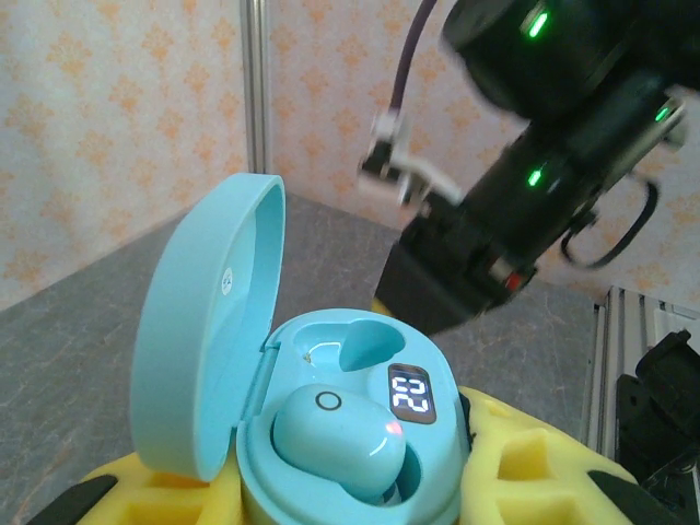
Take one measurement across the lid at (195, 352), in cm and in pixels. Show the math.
Real size ~ 4.7 cm
Opposite edges: (160, 470), (249, 174)
Size in the image = sqrt((249 - 160)**2 + (470 - 174)**2) = 309 px
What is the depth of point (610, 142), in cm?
20.7
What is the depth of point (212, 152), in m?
0.833
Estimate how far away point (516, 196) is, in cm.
22.4
